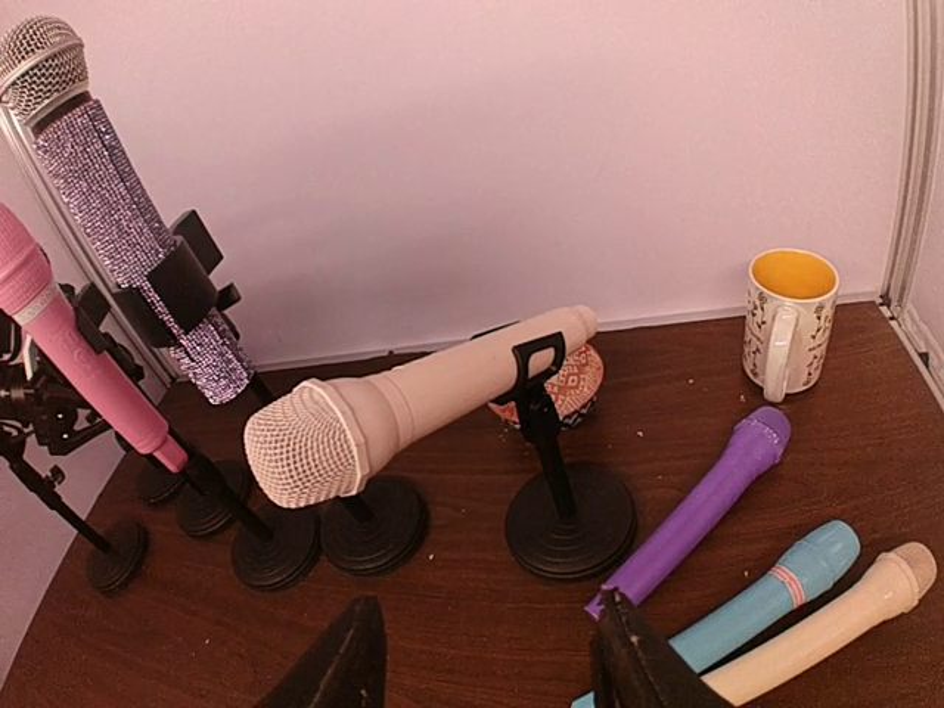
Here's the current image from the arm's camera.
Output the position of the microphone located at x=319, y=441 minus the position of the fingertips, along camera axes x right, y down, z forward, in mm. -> (-60, -21, 82)
